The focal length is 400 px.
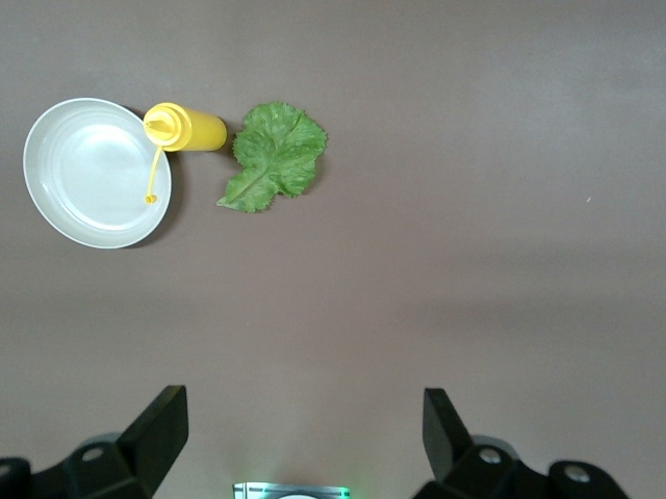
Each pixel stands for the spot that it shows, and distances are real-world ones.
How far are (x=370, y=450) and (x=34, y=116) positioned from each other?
693 millimetres

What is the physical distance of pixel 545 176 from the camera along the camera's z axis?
1.750ft

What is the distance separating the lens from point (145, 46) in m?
0.51

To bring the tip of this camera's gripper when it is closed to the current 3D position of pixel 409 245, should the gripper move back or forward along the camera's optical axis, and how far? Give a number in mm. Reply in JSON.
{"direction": "forward", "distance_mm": 399}

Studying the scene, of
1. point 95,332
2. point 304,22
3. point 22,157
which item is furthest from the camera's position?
point 95,332

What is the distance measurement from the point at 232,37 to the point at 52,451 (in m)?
0.71

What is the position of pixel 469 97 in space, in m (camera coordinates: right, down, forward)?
(0.172, -0.198, 0.514)

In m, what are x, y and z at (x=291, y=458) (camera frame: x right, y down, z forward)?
(-0.071, 0.340, 0.654)

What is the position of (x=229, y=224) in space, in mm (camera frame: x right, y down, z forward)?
(-149, -38, 566)

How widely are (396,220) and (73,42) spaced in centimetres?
48.3

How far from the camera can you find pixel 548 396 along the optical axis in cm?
61.0

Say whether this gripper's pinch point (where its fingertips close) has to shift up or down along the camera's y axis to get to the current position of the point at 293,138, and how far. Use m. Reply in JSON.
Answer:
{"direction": "up", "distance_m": 0.206}

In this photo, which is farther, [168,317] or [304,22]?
[168,317]

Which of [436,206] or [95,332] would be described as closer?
[436,206]

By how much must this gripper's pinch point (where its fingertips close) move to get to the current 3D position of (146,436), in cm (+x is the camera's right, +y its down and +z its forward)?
(-4.5, -0.6, -4.7)

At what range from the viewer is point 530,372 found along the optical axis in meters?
0.60

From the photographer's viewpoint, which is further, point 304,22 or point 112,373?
point 112,373

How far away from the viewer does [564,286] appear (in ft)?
1.86

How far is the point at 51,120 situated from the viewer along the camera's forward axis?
1.712 ft

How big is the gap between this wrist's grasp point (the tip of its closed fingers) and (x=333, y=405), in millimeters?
498

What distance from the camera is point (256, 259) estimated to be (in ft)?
1.89

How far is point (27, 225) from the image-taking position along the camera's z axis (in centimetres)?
57.7

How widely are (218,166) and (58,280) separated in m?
0.30

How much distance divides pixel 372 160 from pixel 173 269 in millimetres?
325

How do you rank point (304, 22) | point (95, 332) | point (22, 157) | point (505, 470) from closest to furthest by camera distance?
1. point (505, 470)
2. point (304, 22)
3. point (22, 157)
4. point (95, 332)

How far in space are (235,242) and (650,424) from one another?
0.69 m

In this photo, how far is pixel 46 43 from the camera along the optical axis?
517 mm
